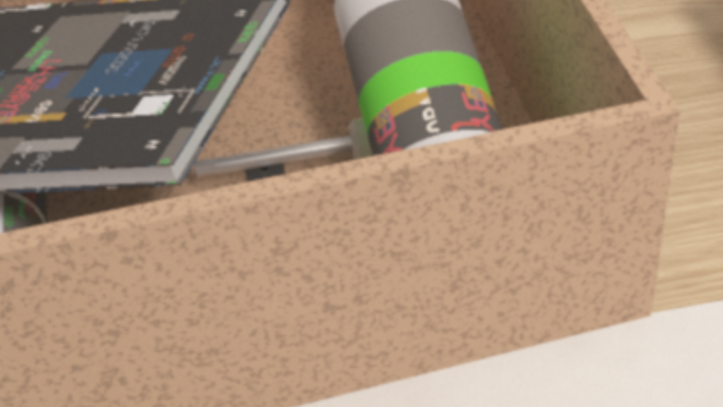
[request] distance from camera to the book @ (14, 101) in millimeters?
[reply] 498 millimetres
[request] What is the distance between the book @ (14, 101) and the spot at pixel (424, 48), measured point to point in millimeters?
[reply] 176 millimetres
[request] What's the depth of the spot at pixel (455, 284) in this frame in millimeters?
[reply] 445 millimetres
[request] the depth at the spot at pixel (424, 48) in millimeters?
[reply] 500 millimetres
